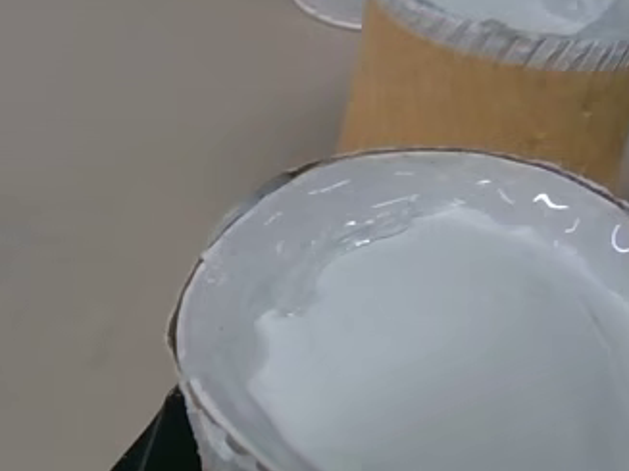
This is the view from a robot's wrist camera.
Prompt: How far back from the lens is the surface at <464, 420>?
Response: 6.1 cm

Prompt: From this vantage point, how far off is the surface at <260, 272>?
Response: 7.3 cm

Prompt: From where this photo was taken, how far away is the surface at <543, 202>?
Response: 7.8 cm

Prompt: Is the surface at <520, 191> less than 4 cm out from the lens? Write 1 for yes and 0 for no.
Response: 0

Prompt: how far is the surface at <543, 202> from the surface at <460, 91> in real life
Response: 5.8 cm

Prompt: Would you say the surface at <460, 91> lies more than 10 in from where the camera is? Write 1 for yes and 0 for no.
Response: 0

